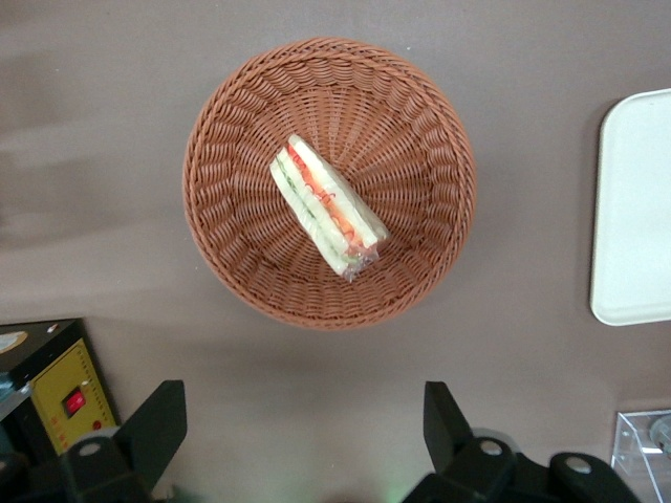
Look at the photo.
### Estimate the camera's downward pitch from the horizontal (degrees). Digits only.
70

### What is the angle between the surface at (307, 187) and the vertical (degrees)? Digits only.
42

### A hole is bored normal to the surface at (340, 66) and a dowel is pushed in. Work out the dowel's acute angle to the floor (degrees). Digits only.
23

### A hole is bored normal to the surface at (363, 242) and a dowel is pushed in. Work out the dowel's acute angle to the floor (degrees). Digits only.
66

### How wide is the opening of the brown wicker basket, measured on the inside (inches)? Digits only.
10.7

